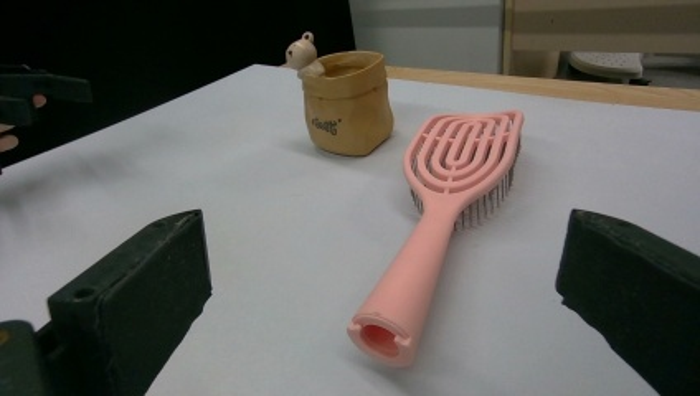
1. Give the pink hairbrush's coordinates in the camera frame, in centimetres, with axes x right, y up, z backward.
[6.0, -0.5, -21.5]
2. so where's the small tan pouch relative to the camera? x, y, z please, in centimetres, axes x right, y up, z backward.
[-0.2, 7.9, -30.2]
